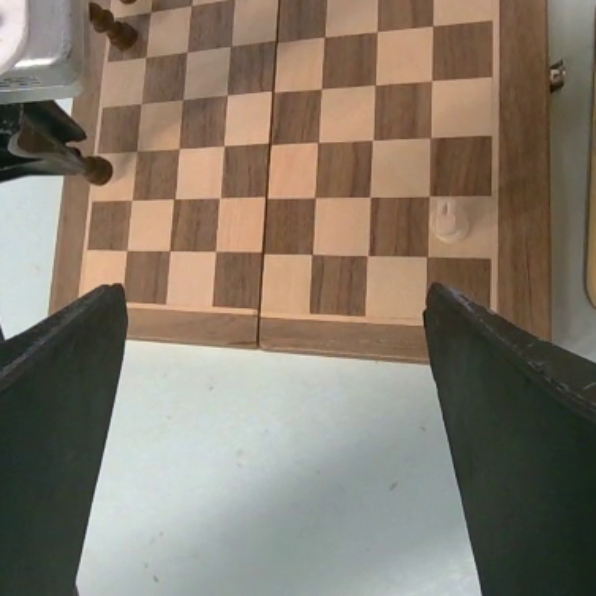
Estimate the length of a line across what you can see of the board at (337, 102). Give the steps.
Actual size ≈ 26.1 cm
Edge pixels: (95, 102), (538, 102)
Size in pixels = 538 - 95 = 443 px
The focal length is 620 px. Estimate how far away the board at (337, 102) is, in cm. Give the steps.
Distance from the camera = focal length * actual size / size in pixels = 620 * 26.1 / 443 = 36.5 cm
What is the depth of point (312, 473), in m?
0.331
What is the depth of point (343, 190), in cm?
32.4
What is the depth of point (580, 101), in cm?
31.3
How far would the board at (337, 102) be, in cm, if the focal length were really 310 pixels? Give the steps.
Distance from the camera = focal length * actual size / size in pixels = 310 * 26.1 / 443 = 18.3 cm
